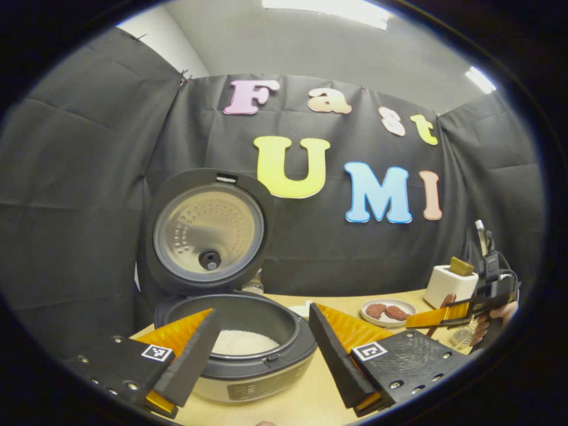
Is the spot at pixel (362, 219) more in the foreground than the spot at pixel (283, 347)? True or false? -> false
Can you see whether the spot at pixel (208, 289) or the spot at pixel (125, 128) is farther from the camera? -> spot at pixel (125, 128)
How much is the distance from the spot at pixel (208, 289) to the spot at pixel (283, 347), in meters? Just the number. -> 0.225
The spot at pixel (262, 305) is how far from the camera, in meters? Just the number. -> 0.362
Need the closer of the spot at pixel (251, 225) and the spot at pixel (291, 168) to the camera. -> spot at pixel (251, 225)
Determine the distance from the spot at pixel (291, 168) to the spot at pixel (262, 305). Measure in meters. Just the number. -> 0.696
